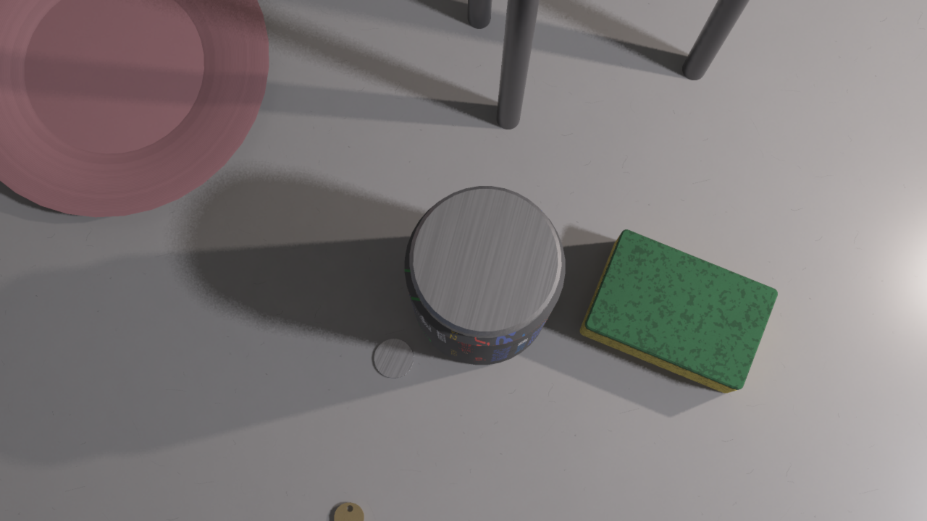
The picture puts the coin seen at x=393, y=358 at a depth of 783 mm.
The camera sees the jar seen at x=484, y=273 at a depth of 647 mm.
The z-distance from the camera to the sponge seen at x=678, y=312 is 751 mm.
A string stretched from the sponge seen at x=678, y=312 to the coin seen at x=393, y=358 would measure 178 mm.
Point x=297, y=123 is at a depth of 810 mm.
